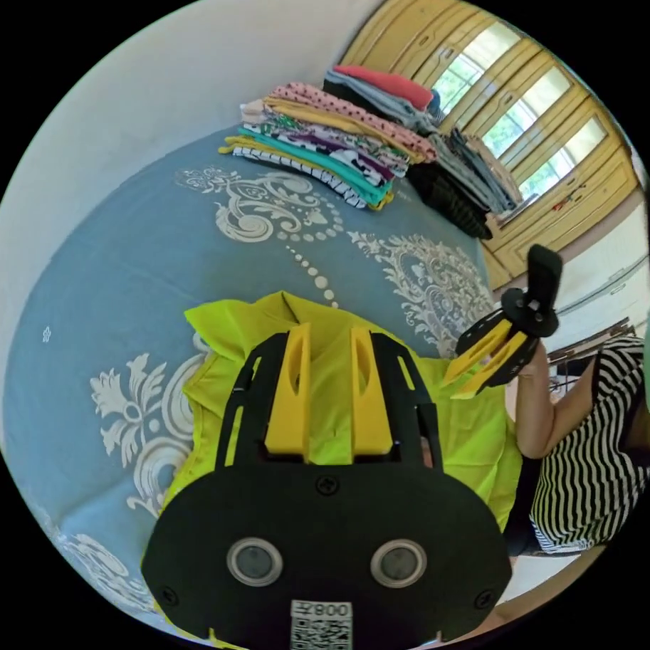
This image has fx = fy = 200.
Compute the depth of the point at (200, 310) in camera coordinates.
approximately 6.8 inches
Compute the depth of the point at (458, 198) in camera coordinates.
approximately 20.6 inches
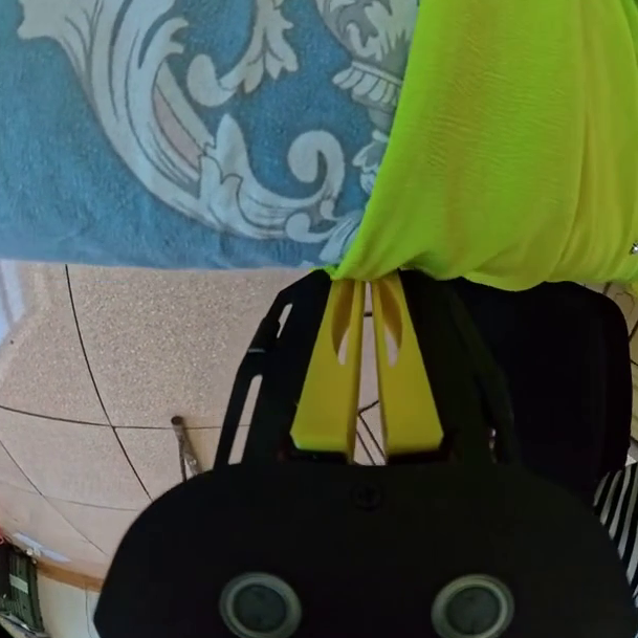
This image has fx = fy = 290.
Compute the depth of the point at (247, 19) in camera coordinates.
approximately 2.2 inches
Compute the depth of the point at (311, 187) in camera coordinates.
approximately 3.6 inches
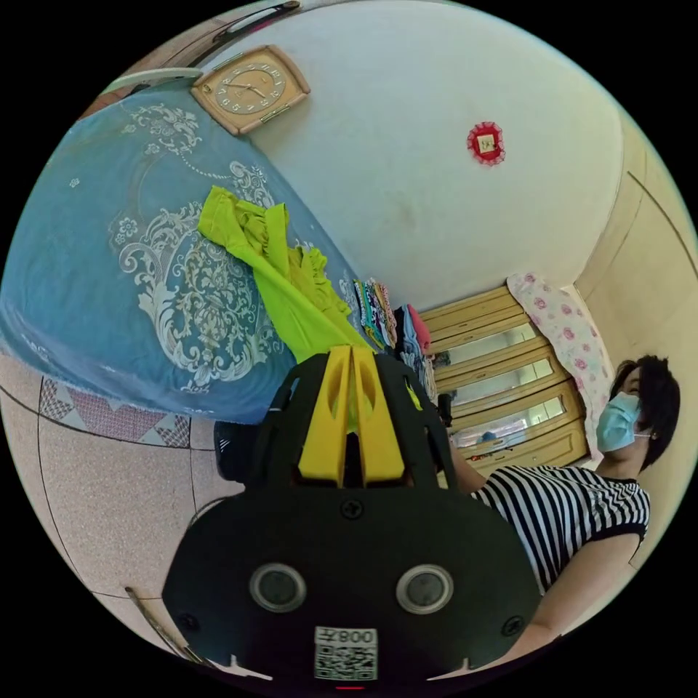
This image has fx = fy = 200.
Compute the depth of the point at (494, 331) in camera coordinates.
approximately 65.9 inches
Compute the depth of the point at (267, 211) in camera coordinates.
approximately 18.2 inches
